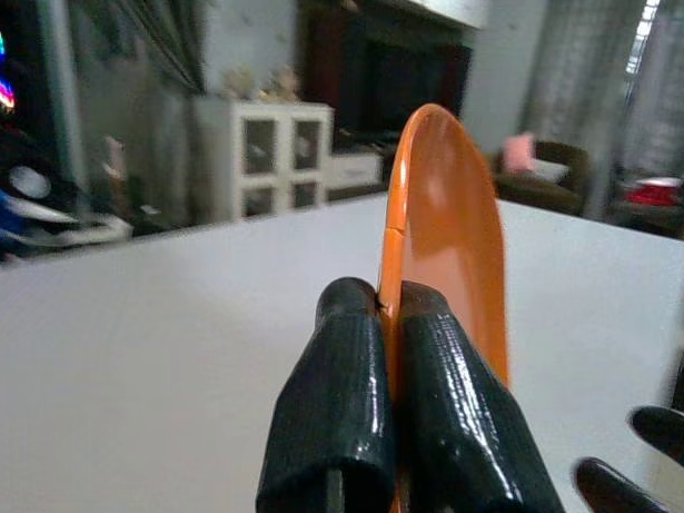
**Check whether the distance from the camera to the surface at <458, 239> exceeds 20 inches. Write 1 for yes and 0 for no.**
0

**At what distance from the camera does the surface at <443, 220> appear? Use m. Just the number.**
0.198

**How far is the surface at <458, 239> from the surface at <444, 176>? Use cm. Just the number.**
3.6

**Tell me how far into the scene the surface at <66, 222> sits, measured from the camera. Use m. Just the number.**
0.845

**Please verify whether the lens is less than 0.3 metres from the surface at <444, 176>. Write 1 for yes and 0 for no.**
1

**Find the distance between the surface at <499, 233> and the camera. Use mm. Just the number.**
235

